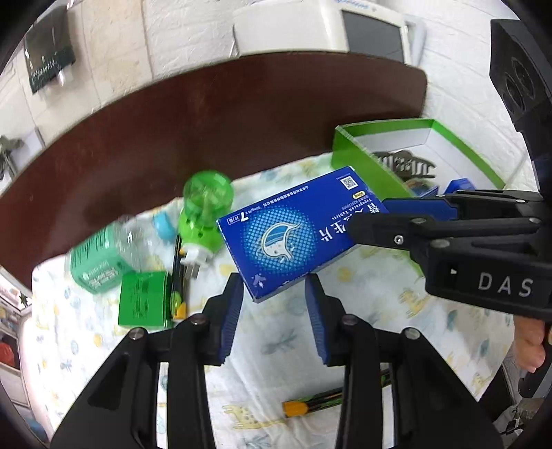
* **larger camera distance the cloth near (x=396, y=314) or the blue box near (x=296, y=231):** cloth
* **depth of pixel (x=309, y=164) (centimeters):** 27.6
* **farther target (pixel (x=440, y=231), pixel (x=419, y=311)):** pixel (x=419, y=311)
